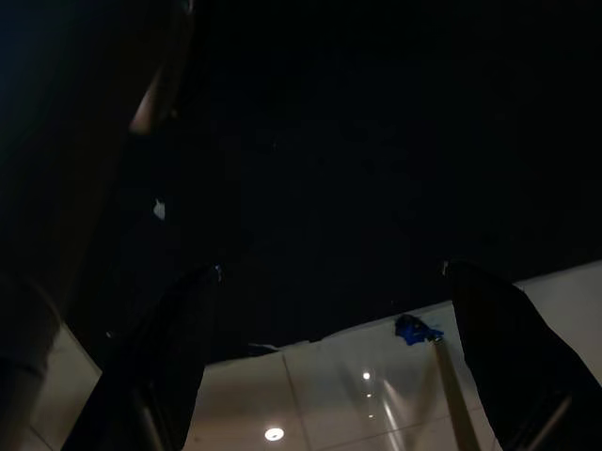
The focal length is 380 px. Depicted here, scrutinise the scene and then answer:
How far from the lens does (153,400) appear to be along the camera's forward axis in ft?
0.215

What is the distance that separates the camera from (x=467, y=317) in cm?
9.5

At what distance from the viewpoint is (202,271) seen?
10.2 cm

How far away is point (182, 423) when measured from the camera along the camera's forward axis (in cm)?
7.8

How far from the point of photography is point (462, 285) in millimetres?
101

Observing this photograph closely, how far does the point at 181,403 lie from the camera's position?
0.254 feet
